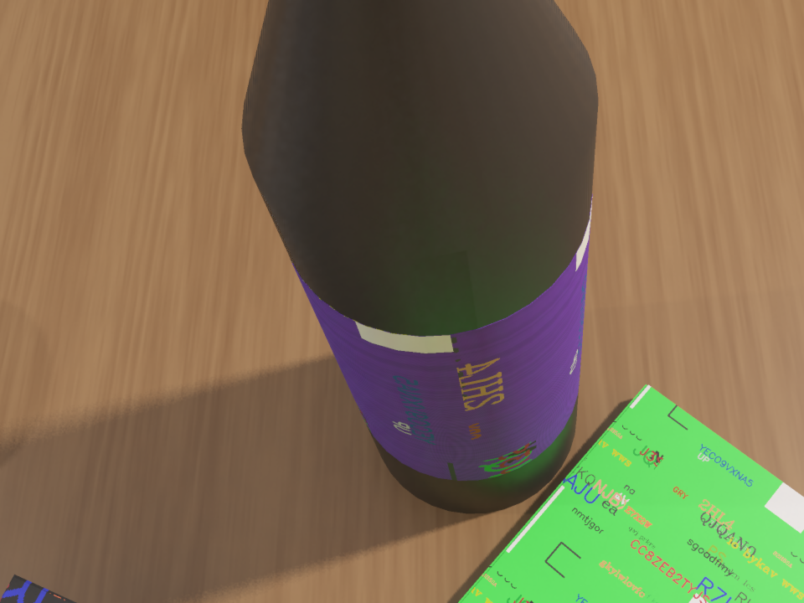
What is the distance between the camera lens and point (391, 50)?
0.171 metres

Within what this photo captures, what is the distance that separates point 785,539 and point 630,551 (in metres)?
0.050

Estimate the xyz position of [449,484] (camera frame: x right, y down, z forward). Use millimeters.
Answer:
(16, 60, 334)

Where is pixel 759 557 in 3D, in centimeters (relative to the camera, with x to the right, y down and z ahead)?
(11.7, 8.4, 33.2)

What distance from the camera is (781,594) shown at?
1.070 feet

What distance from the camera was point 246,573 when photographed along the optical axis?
363 mm

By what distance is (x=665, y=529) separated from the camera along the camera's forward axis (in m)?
0.340

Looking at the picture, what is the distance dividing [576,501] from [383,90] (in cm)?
21.1

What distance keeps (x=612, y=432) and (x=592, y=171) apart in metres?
0.159

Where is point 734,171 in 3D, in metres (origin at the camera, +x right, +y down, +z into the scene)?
(0.135, -0.053, 0.413)

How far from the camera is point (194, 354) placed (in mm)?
406

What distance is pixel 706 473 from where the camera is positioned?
347mm

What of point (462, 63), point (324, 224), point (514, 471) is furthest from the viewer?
point (514, 471)

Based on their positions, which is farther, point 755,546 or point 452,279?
point 755,546

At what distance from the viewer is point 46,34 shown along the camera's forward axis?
0.497 m

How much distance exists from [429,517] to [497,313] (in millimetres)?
157

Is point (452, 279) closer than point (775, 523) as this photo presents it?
Yes

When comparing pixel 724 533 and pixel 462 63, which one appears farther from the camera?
pixel 724 533

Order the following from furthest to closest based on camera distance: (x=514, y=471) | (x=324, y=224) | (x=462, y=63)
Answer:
(x=514, y=471)
(x=324, y=224)
(x=462, y=63)

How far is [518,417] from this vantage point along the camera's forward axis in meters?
0.288

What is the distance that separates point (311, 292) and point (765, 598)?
0.619 ft

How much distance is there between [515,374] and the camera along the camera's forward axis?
0.855 feet

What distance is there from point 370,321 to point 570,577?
15.1 cm
